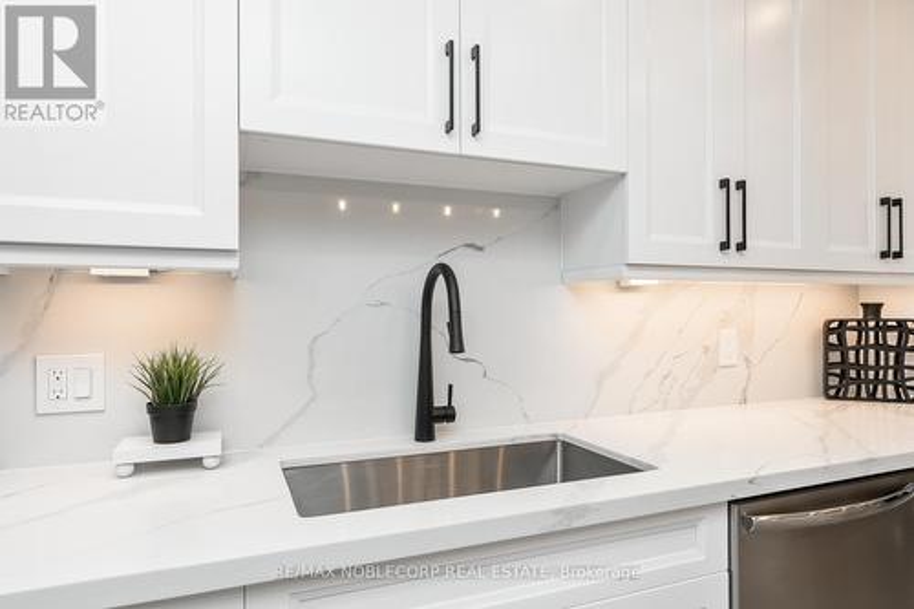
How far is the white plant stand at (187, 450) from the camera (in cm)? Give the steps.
Opposite edges: (112, 459), (223, 447)
True size ≈ 22.4 cm
Apparent size = sqrt((223 - 112)^2 + (459 - 447)^2) = 112 px
Focal length ≈ 550 px
Depth = focal length * true size / apparent size = 550 * 22.4 / 112 = 110.0 cm
